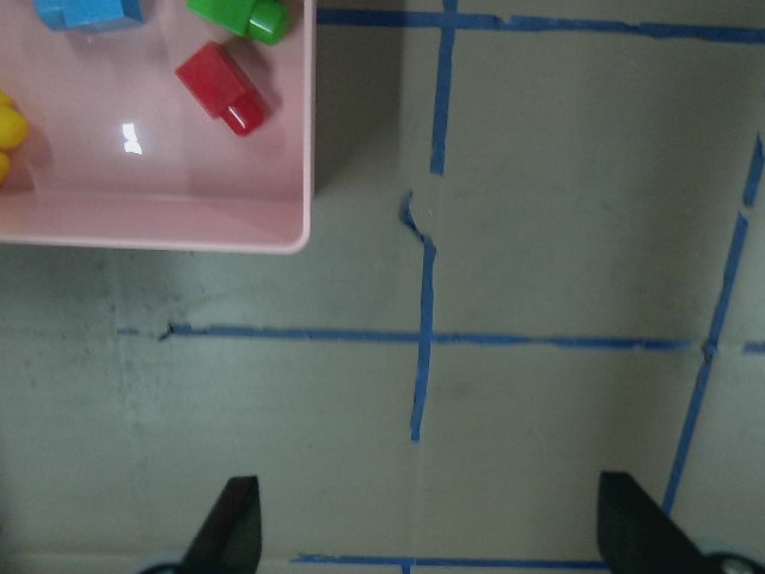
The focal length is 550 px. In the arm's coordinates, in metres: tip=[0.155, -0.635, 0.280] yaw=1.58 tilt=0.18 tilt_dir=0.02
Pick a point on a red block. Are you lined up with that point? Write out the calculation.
Red block: pixel (221, 87)
Going straight down, the gripper lands at: (400, 263)
Gap right in the image ~ -0.117 m
Gap up in the image ~ 0.128 m
Image right, in the arm's axes = (cos(yaw), sin(yaw)) = (cos(1.58), sin(1.58)) = (-0.009, 1.000)
Image up, in the arm's axes = (-sin(yaw), cos(yaw)) = (-1.000, -0.009)
Move = gap right * image right + gap up * image up = -0.117 * (-0.009, 1.000) + 0.128 * (-1.000, -0.009) = (-0.127, -0.118) m
Goal = tip + move = (0.155, -0.635) + (-0.127, -0.118) = (0.028, -0.753) m
Distance to move = sqrt((-0.127)**2 + (-0.118)**2) = 0.173 m
Lined up (within 0.02 m)? 0.173 >= 0.02, so no
